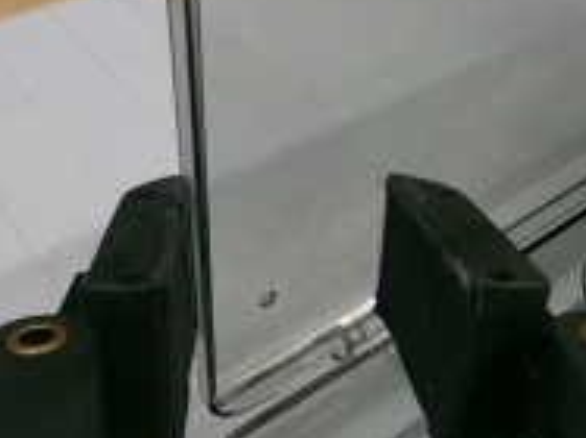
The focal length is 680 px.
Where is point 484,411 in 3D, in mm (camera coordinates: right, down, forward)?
(20, 20, 72)

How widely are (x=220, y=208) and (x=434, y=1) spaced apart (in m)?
0.042

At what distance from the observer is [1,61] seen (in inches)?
9.98

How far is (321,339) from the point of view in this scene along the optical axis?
0.404 feet

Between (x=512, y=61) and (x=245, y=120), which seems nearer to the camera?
(x=245, y=120)

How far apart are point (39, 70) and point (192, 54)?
0.634 feet

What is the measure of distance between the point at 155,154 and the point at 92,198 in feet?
0.091

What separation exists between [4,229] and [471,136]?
0.139m

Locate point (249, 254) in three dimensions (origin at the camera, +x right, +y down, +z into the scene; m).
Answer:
(-0.007, 0.005, 0.101)

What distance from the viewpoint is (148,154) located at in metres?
0.226

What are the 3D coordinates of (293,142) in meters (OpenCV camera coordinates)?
(0.000, -0.010, 0.096)

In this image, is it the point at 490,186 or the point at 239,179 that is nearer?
the point at 239,179

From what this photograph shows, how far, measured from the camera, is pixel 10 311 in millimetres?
178

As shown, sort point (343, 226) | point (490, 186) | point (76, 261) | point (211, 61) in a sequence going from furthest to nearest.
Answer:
point (76, 261) → point (490, 186) → point (343, 226) → point (211, 61)

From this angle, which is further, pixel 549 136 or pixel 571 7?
pixel 549 136

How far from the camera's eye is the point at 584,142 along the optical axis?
0.540 ft

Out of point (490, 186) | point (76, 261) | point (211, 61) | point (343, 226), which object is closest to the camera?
point (211, 61)

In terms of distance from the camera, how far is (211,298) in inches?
3.99

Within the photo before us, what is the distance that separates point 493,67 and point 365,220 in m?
0.033

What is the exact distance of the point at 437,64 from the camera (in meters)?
0.108

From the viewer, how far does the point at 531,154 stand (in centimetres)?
14.9

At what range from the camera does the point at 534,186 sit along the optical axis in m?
0.159

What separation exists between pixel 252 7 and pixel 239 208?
0.027 meters
